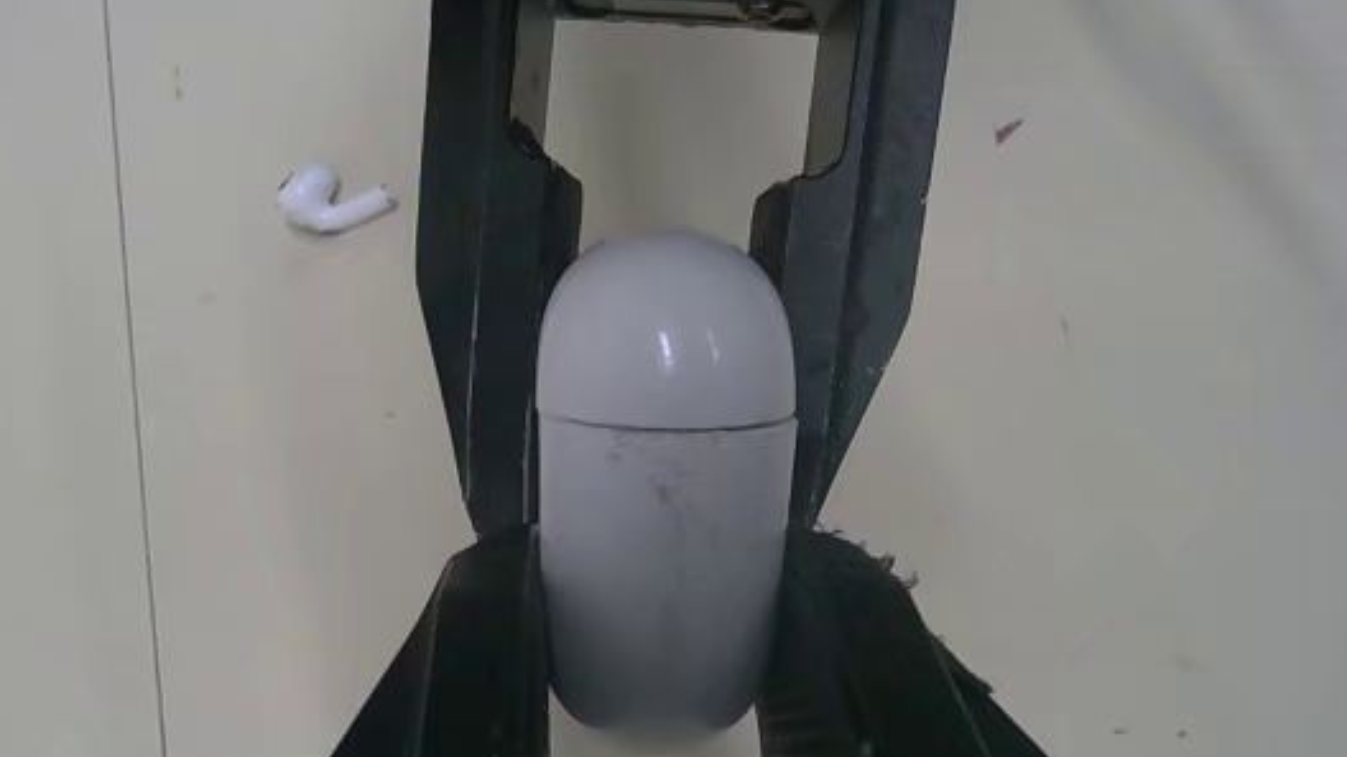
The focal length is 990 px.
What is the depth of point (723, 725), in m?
0.082
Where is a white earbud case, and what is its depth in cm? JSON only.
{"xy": [664, 505], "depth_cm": 7.6}
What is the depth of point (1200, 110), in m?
0.193
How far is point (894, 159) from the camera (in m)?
0.097
